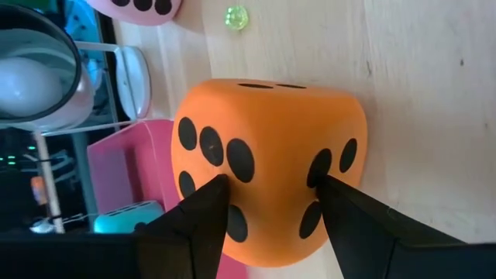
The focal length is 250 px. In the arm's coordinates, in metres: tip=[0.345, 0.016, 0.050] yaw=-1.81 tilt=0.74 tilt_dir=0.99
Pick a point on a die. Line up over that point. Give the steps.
Die: pixel (267, 166)
Going straight down, the gripper lands at: (273, 186)
Gap right in the image ≈ 0.008 m (measured in the arm's xy plane; from this camera angle, the point appears left of the landing spot)
Gap up in the image ≈ 0.012 m
Image right, in the arm's axes = (cos(yaw), sin(yaw)) = (cos(-1.81), sin(-1.81)) = (-0.237, -0.972)
Image up, in the arm's axes = (-sin(yaw), cos(yaw)) = (0.972, -0.237)
Move = gap right × image right + gap up × image up = 0.008 × (-0.237, -0.972) + 0.012 × (0.972, -0.237) = (0.010, -0.011) m
Target = tip + move = (0.345, 0.016) + (0.010, -0.011) = (0.355, 0.005) m
Distance to move = √(0.010² + (-0.011)²) = 0.015 m
Lined up to begin with (within 0.02 m)? 0.015 < 0.02, so yes
